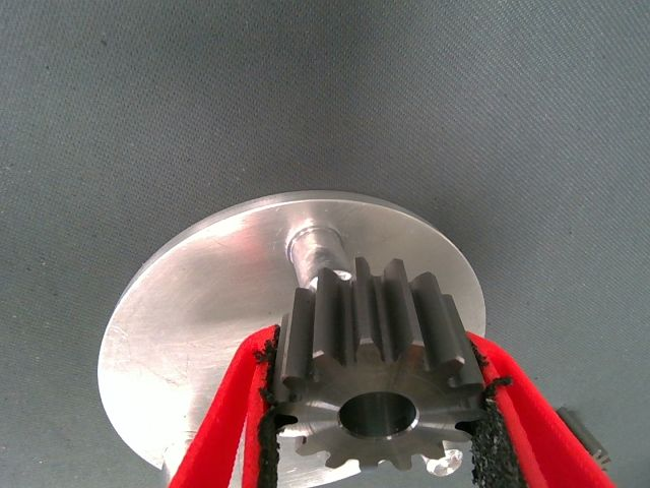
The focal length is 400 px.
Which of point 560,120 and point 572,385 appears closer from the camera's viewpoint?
point 560,120

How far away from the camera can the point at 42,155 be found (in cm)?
9.4

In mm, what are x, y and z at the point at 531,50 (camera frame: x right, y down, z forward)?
(53, -53, 104)

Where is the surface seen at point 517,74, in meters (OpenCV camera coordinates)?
(0.051, -0.047, 0.107)

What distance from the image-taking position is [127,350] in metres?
0.119

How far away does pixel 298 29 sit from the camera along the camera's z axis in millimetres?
92

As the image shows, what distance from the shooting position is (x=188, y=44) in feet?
0.293

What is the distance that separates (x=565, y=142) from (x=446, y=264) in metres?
0.052

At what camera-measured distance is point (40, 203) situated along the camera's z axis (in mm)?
100

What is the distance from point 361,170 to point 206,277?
0.053 metres

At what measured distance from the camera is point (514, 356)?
0.538 feet

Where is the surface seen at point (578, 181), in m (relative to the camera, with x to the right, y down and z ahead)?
(0.081, -0.022, 0.128)

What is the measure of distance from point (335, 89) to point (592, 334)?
0.151m

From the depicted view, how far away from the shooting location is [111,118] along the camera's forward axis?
0.093 m

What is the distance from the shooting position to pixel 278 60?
9.5 cm

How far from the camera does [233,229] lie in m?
0.106

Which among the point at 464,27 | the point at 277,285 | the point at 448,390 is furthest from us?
the point at 277,285

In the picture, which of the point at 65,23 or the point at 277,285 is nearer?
the point at 65,23

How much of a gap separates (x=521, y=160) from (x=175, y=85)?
0.328ft

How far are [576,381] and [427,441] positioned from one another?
0.140 metres

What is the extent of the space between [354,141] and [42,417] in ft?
0.456

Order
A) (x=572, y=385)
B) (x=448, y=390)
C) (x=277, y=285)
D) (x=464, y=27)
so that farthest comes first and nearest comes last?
(x=572, y=385)
(x=277, y=285)
(x=464, y=27)
(x=448, y=390)

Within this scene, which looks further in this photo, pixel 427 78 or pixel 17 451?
pixel 17 451
